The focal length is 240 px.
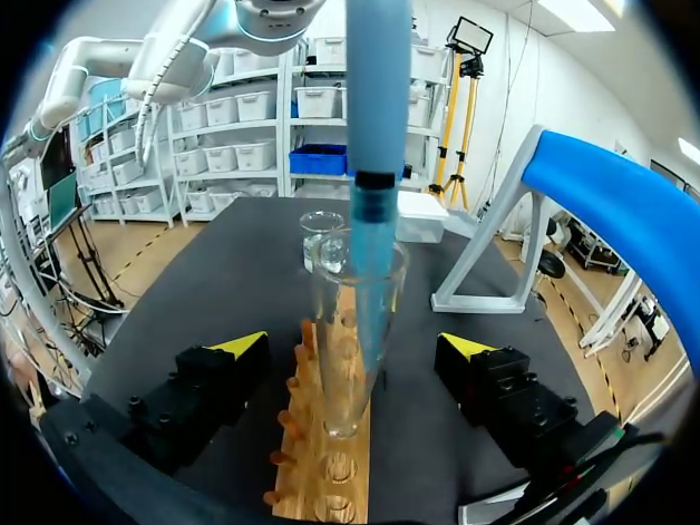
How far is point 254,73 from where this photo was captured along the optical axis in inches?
47.45

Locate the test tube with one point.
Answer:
[348,373]

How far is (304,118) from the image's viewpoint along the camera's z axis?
1427 mm

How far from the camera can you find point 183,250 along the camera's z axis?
39.8 cm

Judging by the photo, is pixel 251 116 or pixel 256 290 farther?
pixel 251 116

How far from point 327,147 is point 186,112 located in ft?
4.619

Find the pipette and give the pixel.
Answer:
(378, 84)

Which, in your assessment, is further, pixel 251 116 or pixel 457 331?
pixel 251 116

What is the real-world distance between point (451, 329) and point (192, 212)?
8.312ft

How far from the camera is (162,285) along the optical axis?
308mm

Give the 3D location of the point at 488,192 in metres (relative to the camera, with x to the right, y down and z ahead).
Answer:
(1.495, -0.746, 2.139)

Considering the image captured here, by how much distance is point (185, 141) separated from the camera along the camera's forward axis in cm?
191.3

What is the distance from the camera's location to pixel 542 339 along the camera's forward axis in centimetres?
25.5

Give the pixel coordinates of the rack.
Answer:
(329, 488)

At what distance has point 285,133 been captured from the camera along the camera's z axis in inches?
59.30

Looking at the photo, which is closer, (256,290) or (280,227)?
(256,290)

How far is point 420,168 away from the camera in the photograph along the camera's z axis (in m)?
2.068

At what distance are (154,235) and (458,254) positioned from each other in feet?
8.932

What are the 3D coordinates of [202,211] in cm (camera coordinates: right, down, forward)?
(-148.0, -49.7, 197.9)

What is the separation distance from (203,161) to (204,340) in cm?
214.5
